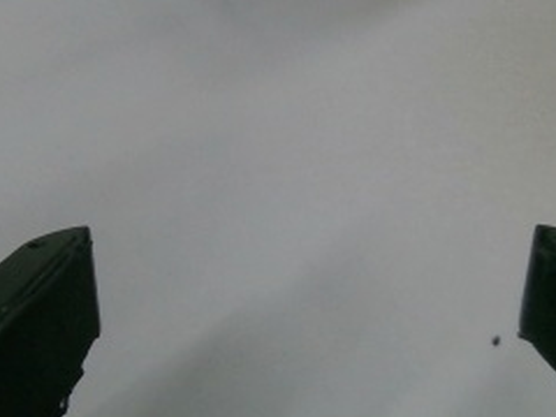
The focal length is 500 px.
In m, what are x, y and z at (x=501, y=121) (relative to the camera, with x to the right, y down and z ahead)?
(0.092, -0.036, 0.212)

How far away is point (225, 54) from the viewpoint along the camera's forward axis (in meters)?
0.218

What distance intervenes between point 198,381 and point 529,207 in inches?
5.22

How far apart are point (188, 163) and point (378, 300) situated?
8.1 cm

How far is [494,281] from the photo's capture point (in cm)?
16.5

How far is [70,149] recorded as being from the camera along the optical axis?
0.582 ft

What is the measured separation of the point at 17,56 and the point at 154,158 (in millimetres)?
80

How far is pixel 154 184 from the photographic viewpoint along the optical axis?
0.566ft

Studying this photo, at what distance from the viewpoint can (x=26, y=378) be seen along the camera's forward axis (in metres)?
0.068

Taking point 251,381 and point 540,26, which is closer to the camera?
point 251,381

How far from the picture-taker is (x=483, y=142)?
0.204 meters

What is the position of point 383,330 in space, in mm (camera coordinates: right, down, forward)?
(31, 36, 150)

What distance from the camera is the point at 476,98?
0.720 feet

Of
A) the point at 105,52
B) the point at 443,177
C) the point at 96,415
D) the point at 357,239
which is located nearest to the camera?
the point at 96,415

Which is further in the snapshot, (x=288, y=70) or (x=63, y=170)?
(x=288, y=70)

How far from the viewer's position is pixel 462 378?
14.4cm

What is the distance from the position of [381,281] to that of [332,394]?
40mm

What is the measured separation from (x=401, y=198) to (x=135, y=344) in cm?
10.3

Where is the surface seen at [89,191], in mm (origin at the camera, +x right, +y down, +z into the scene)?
(-64, -6, 167)

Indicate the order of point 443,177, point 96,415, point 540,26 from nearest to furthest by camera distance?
point 96,415 → point 443,177 → point 540,26

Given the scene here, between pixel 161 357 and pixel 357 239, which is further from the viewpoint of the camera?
pixel 357 239

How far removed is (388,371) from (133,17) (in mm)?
184

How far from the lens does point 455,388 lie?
0.143 meters
